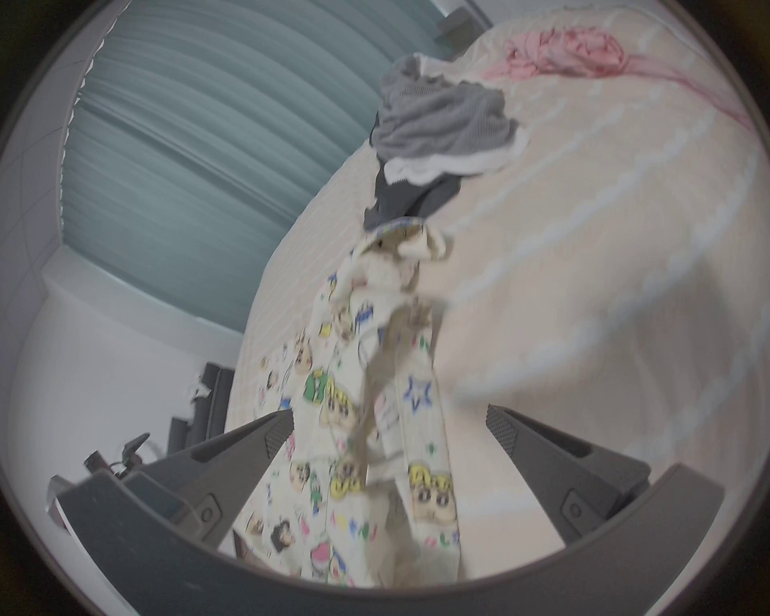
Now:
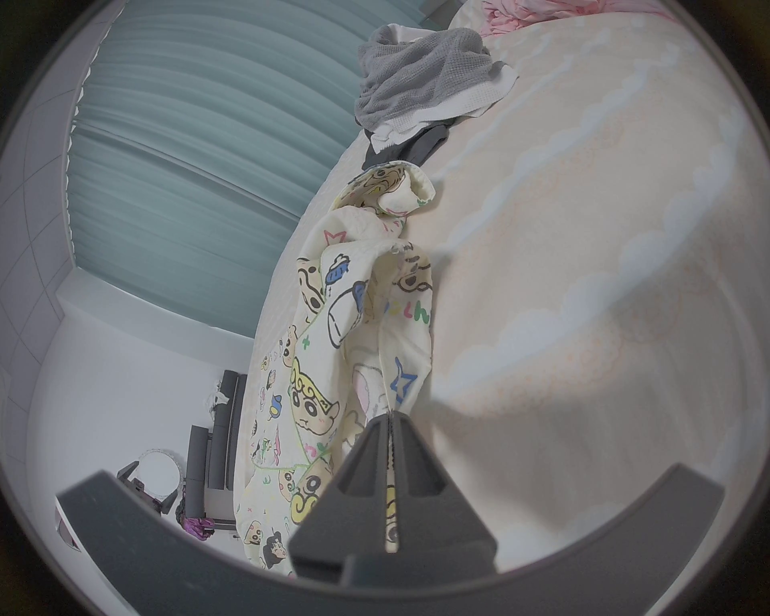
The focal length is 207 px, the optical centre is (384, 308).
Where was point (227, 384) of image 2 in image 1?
[208, 377]
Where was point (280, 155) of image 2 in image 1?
[281, 152]
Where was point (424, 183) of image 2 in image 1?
[437, 239]
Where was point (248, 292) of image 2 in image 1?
[236, 286]
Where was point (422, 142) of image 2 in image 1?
[437, 192]
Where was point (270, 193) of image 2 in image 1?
[267, 190]
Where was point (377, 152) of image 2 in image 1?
[389, 182]
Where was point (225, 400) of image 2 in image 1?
[206, 392]
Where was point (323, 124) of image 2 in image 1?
[327, 126]
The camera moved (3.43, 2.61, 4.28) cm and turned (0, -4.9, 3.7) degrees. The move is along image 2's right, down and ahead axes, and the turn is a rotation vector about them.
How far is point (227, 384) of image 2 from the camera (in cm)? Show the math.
In image 1: (208, 377)
Lens distortion: too large to triangulate
Estimated depth ≈ 177.4 cm
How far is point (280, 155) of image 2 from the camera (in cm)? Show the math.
In image 1: (281, 152)
Lens distortion: too large to triangulate
Estimated depth ≈ 101.2 cm
